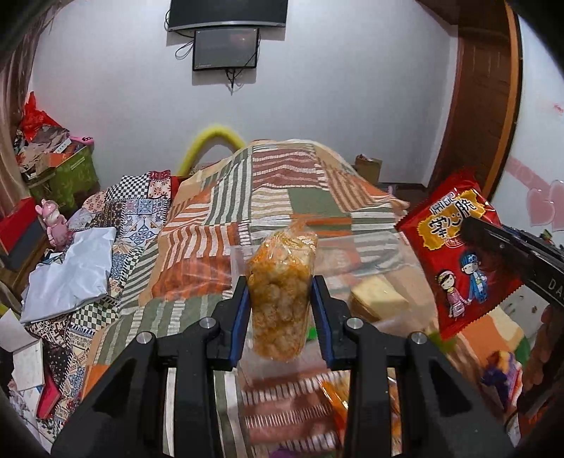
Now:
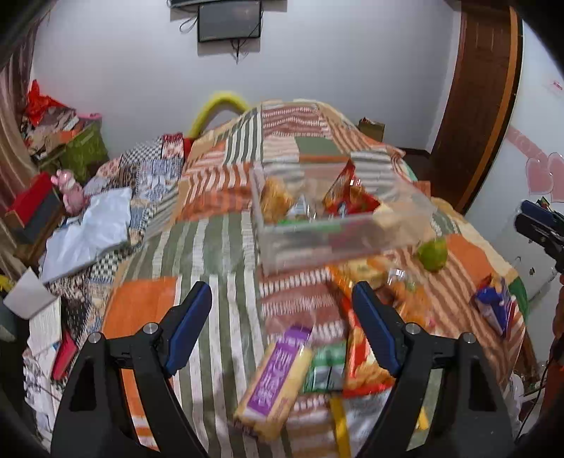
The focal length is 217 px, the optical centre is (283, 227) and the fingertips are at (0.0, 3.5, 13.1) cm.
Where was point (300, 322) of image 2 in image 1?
[287, 434]
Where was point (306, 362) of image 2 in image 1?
out of view
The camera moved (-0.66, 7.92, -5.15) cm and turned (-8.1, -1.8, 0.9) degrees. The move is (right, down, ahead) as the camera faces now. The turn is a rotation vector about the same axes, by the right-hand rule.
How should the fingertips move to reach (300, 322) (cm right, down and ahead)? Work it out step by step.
Same point in image 1: (287, 434)
Lens distortion: too large to triangulate
Depth by eye ≈ 21.7 cm
Right of the camera ≈ 1.8 cm
Down from the camera ≈ 10.2 cm
From the fingertips = (right, down, depth) − fingertips = (1.8, 10.2, 21.7) − (0.0, 3.5, 13.1) = (1.8, 6.7, 8.6) cm
Is that point where the fingertips would close? no
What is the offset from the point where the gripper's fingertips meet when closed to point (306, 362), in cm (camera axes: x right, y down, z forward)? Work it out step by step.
Same point in image 1: out of view, so can't triangulate
Depth by eye ≈ 15.9 cm
Right of the camera ≈ 2.0 cm
Down from the camera ≈ 11.5 cm
From the fingertips = (right, down, depth) − fingertips = (2.0, 11.5, 15.9) − (0.0, 3.5, 13.1) = (2.0, 8.0, 2.8) cm
Is that point where the fingertips would close? no
